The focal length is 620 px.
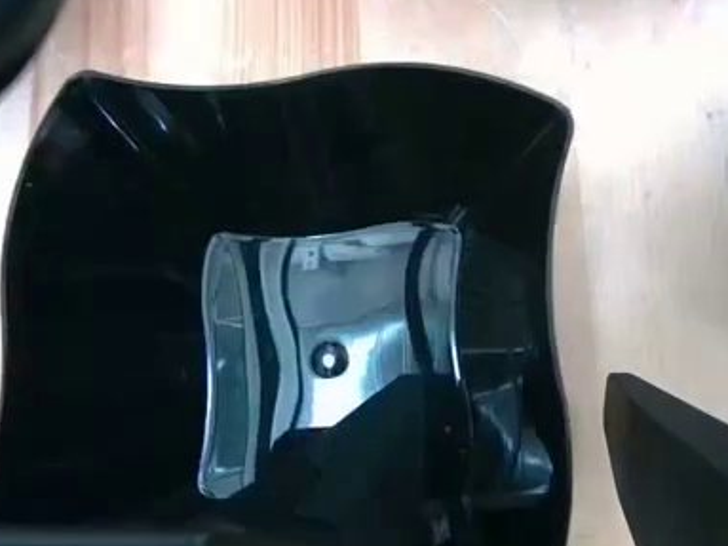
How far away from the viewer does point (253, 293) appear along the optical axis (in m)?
0.13

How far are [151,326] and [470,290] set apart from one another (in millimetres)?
64

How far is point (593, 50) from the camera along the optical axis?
12.5 centimetres

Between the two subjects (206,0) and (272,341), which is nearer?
(272,341)

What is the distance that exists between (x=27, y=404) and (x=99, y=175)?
4.5 centimetres

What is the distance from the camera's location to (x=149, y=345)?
0.13 meters

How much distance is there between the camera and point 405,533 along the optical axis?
88 mm

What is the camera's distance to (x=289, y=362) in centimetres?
12.6

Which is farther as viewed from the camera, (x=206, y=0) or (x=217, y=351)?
(x=206, y=0)

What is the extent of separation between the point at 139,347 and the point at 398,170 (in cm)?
6.2

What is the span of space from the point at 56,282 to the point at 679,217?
12.2 centimetres

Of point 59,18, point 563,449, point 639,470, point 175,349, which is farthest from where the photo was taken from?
point 59,18

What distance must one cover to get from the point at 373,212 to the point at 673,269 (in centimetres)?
6.1

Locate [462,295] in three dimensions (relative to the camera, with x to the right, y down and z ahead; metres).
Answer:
(0.020, 0.005, 0.120)

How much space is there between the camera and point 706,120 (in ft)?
0.38

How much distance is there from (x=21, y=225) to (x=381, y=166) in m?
0.07

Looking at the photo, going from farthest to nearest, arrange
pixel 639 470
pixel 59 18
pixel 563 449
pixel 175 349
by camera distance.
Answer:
1. pixel 59 18
2. pixel 175 349
3. pixel 563 449
4. pixel 639 470

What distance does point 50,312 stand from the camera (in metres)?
0.13

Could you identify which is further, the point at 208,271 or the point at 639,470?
the point at 208,271

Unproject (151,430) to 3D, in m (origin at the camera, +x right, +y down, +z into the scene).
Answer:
(-0.041, 0.031, 0.127)

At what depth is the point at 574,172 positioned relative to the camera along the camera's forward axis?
0.397 ft

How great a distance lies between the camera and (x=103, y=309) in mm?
129

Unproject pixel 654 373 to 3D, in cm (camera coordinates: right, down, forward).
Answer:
(5.5, 1.9, 11.0)
